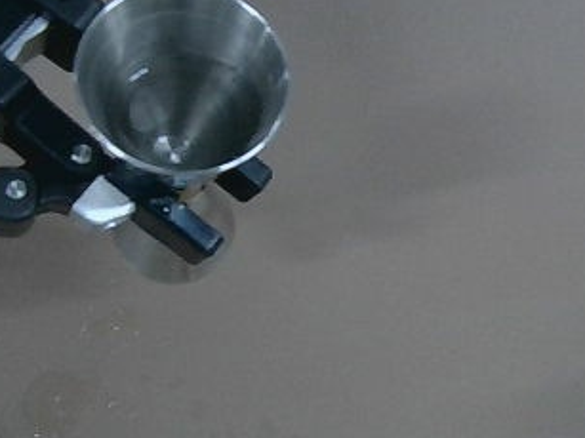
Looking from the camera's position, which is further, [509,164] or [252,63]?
[509,164]

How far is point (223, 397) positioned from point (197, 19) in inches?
8.27

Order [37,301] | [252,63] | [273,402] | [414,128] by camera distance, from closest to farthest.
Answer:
1. [252,63]
2. [273,402]
3. [37,301]
4. [414,128]

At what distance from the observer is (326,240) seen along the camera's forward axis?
41.7 centimetres

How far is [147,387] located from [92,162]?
0.578 feet

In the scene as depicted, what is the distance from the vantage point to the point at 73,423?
1.273 ft

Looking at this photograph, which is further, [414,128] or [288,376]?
[414,128]

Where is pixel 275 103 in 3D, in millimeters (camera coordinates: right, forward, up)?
(-4, 217, 28)

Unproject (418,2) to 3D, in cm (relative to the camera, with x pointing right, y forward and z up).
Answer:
(6.8, 47.4, 11.7)

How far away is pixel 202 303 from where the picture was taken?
0.408m

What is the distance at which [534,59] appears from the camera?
1.490ft

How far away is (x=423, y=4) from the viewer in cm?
47.3

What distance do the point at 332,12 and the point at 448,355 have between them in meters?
0.198

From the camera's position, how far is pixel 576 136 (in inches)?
17.05

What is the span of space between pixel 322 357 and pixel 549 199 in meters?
0.135

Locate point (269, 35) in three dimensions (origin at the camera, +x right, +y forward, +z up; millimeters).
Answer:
(-5, 214, 44)

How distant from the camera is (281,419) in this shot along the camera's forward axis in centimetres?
38.2

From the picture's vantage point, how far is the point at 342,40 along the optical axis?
1.529 ft

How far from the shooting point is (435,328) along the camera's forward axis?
1.297ft

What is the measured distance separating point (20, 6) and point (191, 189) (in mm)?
69

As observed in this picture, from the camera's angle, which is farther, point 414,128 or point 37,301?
point 414,128

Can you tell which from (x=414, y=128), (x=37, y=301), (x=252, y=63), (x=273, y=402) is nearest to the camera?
(x=252, y=63)

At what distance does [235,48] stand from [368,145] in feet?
0.724
